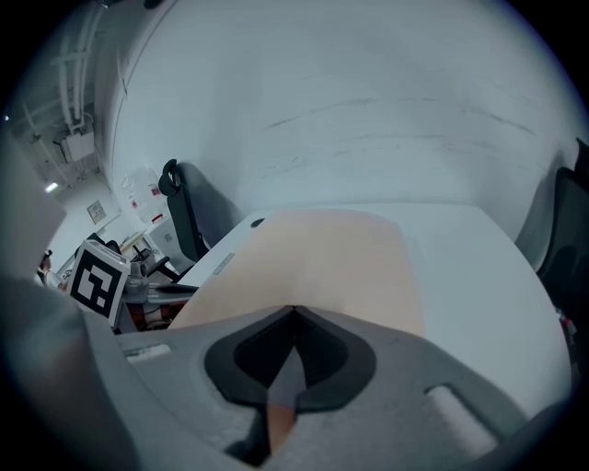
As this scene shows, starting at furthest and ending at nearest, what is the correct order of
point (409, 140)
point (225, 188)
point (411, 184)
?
point (225, 188)
point (411, 184)
point (409, 140)

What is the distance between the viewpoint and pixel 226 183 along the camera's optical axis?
60.3cm

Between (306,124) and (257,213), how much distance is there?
39.4cm

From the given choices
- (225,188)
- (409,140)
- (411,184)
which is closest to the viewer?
(409,140)

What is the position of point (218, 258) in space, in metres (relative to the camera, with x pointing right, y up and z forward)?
(-0.234, -0.071, 0.390)

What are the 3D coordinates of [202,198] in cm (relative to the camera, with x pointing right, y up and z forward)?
(-56.3, 22.2, 73.2)

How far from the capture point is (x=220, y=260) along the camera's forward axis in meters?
0.376

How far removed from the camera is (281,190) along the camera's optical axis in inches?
21.07

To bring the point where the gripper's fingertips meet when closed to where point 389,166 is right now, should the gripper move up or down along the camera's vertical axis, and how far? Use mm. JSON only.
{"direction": "up", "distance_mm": 263}

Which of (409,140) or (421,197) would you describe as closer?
(409,140)

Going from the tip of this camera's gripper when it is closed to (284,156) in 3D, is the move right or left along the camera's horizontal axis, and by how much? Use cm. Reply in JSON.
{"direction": "left", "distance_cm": 2.9}

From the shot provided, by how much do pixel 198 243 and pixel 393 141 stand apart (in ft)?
3.025

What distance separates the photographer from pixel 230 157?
20.27 inches

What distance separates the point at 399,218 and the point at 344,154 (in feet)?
0.829

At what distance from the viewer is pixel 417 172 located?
12.65 inches

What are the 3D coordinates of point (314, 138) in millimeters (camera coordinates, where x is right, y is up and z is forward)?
(60, 303, 382)

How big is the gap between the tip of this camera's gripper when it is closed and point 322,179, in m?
0.436

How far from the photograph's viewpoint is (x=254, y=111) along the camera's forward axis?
377 mm

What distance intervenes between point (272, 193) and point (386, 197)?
0.424 meters

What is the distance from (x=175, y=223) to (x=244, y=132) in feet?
2.481

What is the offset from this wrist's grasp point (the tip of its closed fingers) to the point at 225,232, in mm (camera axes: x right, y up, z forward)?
(-441, 70, 735)

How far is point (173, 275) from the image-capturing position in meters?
0.811

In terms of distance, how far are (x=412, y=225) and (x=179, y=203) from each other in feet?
3.194

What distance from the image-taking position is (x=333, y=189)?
0.461 metres

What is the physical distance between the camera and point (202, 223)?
888 mm

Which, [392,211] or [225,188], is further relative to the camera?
[225,188]
